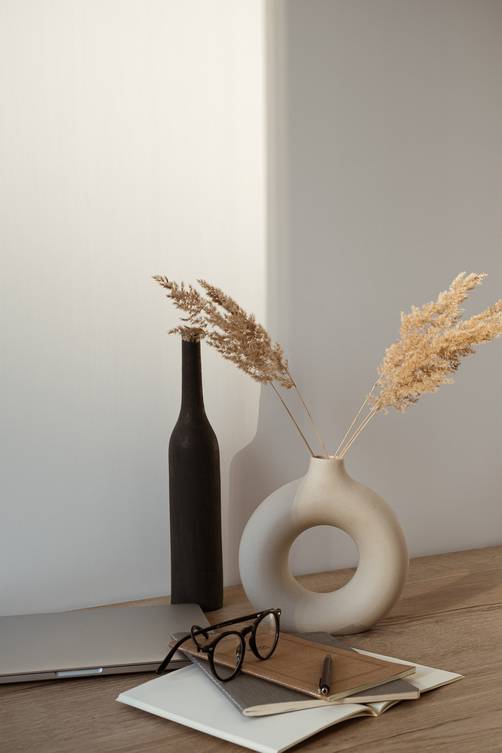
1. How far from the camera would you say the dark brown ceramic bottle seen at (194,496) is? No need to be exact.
The dark brown ceramic bottle seen at (194,496) sits about 999 millimetres away.
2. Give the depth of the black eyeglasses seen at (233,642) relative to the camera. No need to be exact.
It's roughly 824 millimetres from the lens.
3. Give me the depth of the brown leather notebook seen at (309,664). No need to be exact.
About 776 millimetres from the camera.
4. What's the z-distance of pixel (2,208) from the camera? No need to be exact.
Depth: 1011 millimetres.
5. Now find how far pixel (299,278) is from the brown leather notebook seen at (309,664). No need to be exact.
Around 575 millimetres.
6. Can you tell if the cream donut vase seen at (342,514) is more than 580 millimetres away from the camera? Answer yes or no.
Yes
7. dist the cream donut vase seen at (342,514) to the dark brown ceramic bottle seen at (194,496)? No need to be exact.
~183 millimetres
